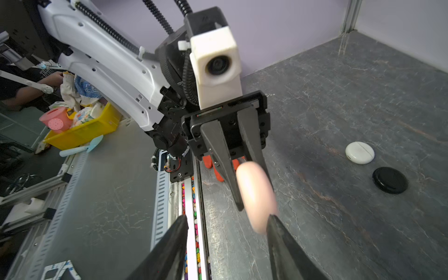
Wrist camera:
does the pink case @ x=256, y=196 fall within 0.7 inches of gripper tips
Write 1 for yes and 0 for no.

0

